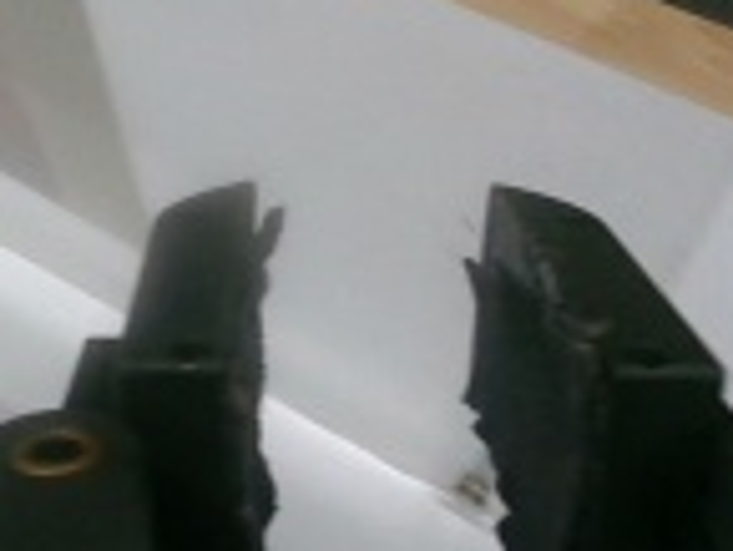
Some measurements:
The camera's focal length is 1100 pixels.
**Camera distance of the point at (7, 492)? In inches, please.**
2.6 inches

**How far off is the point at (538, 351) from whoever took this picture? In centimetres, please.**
8.7 centimetres

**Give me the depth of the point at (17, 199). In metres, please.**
0.283 metres

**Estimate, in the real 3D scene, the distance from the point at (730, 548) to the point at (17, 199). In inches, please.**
9.7 inches

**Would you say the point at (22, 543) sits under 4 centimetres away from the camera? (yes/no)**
no

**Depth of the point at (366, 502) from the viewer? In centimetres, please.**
24.5 centimetres

